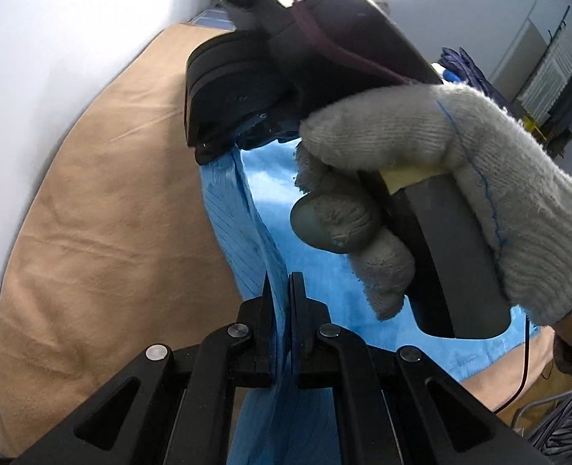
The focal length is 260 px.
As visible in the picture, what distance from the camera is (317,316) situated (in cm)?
9.0

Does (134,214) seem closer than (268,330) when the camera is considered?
No

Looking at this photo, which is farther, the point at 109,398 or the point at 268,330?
the point at 268,330

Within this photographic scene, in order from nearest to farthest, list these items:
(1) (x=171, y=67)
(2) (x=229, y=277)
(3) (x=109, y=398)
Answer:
(3) (x=109, y=398)
(2) (x=229, y=277)
(1) (x=171, y=67)

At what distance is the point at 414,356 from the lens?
65 millimetres

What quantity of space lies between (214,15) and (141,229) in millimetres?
749

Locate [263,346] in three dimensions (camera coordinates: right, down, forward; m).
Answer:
(-0.007, 0.035, 0.075)

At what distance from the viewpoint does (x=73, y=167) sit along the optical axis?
0.162 metres

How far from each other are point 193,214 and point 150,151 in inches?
3.02

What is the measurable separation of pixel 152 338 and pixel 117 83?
0.951 ft

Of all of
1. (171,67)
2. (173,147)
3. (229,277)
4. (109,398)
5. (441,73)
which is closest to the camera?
(109,398)

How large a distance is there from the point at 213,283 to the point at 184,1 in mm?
675

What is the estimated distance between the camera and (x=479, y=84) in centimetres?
40.4

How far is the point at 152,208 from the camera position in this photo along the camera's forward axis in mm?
174

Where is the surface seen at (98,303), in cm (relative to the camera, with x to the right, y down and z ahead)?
(-11.8, 4.7, 12.9)

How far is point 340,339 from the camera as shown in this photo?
0.246 feet

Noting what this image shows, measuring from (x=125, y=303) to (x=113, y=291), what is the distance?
1.2cm

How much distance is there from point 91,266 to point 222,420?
5.87 inches

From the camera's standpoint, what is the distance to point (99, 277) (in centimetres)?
13.7

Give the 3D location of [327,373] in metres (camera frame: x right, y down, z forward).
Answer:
(0.011, 0.039, 0.065)

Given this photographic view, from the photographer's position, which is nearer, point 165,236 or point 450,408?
point 450,408

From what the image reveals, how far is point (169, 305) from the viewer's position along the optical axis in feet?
0.481

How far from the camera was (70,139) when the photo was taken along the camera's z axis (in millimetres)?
171
